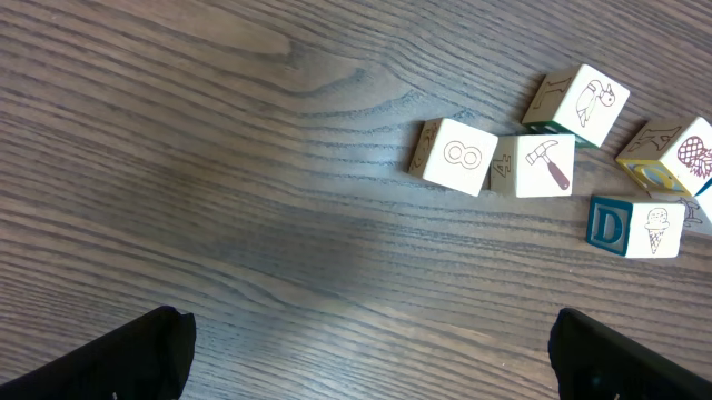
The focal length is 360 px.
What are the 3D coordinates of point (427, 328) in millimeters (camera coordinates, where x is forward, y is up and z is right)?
(216, -76, 42)

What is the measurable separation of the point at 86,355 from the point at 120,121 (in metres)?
0.150

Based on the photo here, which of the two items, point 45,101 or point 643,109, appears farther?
point 643,109

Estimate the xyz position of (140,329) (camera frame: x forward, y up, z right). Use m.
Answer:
(0.077, -0.028, -0.047)

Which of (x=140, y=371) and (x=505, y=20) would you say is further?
(x=505, y=20)

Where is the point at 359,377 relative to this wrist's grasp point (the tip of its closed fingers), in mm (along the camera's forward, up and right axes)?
(120, -72, 3)

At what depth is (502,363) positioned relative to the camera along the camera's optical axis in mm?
225

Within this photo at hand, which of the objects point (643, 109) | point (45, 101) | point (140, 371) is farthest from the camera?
point (643, 109)

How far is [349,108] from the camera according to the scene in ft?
0.632

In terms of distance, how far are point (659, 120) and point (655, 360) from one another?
198mm

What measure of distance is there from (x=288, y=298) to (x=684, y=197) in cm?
22.6

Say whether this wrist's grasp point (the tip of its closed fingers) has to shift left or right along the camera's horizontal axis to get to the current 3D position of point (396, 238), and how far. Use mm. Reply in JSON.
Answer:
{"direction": "right", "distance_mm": 23}

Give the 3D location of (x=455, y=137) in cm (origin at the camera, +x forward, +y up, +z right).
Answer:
(17.0, 3.0, 4.6)

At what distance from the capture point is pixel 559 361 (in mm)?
90

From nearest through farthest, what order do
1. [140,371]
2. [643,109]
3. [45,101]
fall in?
1. [140,371]
2. [45,101]
3. [643,109]

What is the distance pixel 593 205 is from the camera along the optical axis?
0.706ft

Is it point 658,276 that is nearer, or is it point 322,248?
point 322,248

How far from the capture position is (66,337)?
0.192 metres

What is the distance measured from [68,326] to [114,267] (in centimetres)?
4.1

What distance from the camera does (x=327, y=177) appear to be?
196 mm

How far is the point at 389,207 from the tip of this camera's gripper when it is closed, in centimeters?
11.3

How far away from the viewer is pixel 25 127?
0.577ft

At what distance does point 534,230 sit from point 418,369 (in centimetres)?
10.9

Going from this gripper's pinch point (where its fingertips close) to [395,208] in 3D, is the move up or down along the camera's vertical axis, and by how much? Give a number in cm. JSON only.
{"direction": "up", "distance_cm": 3.0}

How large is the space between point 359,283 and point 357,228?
0.033m

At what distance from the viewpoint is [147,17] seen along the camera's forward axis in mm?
175

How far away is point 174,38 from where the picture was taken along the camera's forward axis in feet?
0.583
